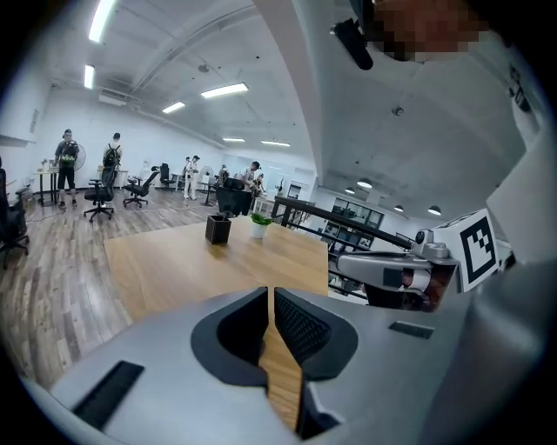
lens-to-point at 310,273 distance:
2 feet
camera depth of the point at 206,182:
13 feet
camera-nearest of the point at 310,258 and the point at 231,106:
the point at 310,258
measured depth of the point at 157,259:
1 foot
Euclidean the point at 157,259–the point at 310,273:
2 feet
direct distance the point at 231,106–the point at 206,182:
9 feet
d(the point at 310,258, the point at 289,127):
17 feet
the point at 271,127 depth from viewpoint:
15 feet
